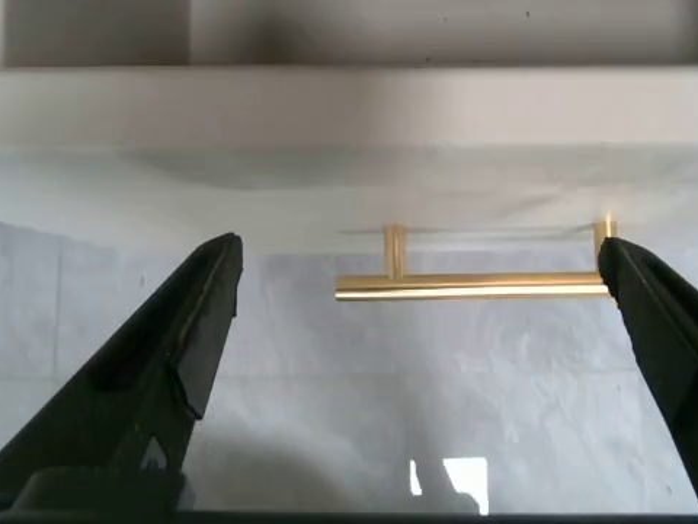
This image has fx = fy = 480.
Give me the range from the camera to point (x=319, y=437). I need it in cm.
About 68.0 centimeters
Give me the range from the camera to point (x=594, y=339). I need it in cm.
About 62.8 centimeters
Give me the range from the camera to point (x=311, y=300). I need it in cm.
About 67.7 centimeters
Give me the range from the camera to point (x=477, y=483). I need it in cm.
About 65.4 centimeters
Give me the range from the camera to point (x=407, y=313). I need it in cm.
About 67.1 centimeters
